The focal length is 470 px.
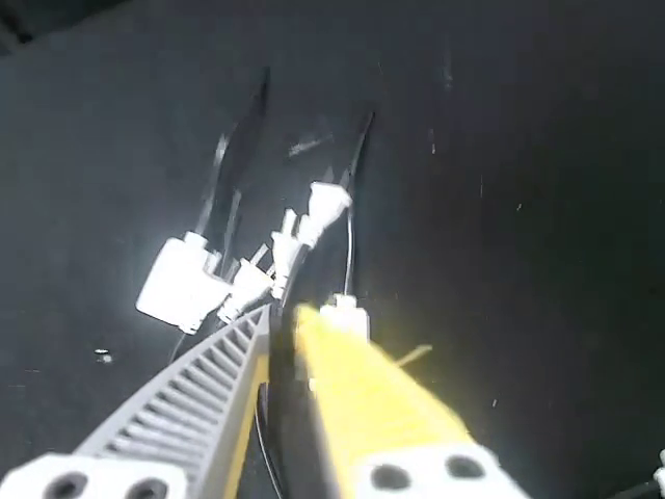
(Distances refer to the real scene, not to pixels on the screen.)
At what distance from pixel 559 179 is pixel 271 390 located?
208 mm

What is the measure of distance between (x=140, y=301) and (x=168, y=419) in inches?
9.95

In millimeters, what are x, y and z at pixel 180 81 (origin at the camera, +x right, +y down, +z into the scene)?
(-104, -120, 353)

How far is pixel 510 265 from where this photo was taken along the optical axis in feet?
0.890

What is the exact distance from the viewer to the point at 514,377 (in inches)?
10.15

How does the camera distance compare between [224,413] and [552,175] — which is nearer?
[224,413]

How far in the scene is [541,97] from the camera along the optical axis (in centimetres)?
29.1

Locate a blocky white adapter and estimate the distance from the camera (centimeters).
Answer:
[179,290], 28.7 centimeters

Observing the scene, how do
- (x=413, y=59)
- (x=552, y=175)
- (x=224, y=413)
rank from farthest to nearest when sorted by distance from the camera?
1. (x=413, y=59)
2. (x=552, y=175)
3. (x=224, y=413)

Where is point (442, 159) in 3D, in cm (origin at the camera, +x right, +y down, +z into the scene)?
(7.6, -5.2, 29.4)

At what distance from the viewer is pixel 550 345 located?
0.845 ft

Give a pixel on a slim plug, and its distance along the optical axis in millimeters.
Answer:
(324, 201), 301 millimeters

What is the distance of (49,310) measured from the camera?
1.103 ft

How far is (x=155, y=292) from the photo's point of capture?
0.968 ft

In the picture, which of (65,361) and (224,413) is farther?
(65,361)

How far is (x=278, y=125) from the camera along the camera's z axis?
325 mm

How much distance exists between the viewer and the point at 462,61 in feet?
1.008

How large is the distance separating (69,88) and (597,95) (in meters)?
0.378

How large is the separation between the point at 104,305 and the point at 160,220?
0.069 meters
